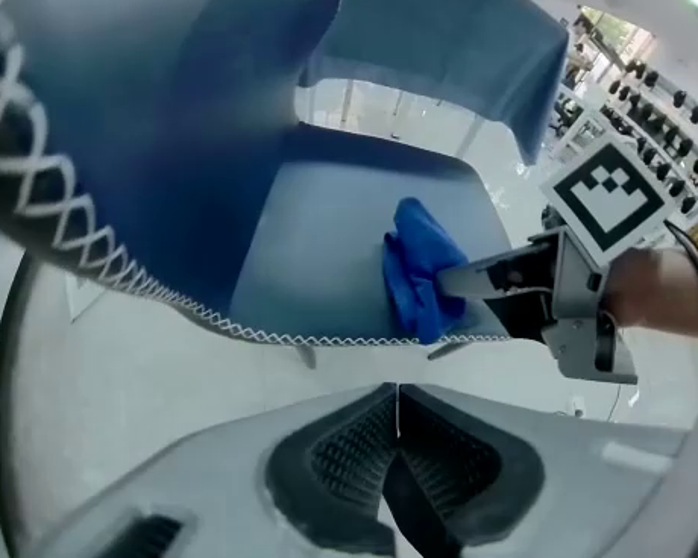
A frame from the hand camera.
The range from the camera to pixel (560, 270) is 100 millimeters.
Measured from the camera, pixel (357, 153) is 352 millimeters away.
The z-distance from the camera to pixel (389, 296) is 240 millimeters.
